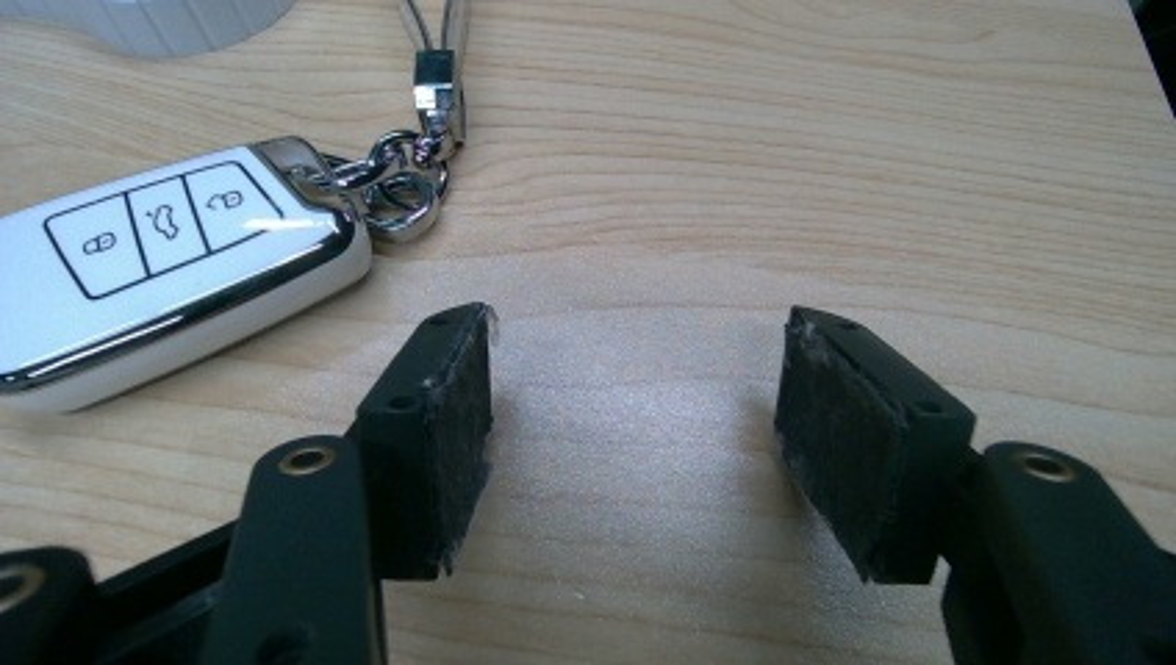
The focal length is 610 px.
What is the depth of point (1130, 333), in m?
0.120
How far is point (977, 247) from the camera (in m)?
0.130
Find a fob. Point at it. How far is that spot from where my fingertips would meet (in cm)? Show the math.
Where the fingertips would meet: at (634, 367), depth ~ 11.2 cm
Fob: at (170, 259), depth ~ 10.5 cm
Forward = object depth - fingertip depth = 10.5 - 11.2 = -0.7 cm
Right of the fingertips ~ -8.2 cm
Down from the fingertips ~ -1.9 cm
Total distance = sqrt(forward**2 + right**2 + down**2) = sqrt((-0.7)**2 + (-8.2)**2 + (-1.9)**2) = 8.4 cm
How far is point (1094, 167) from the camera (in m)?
0.142
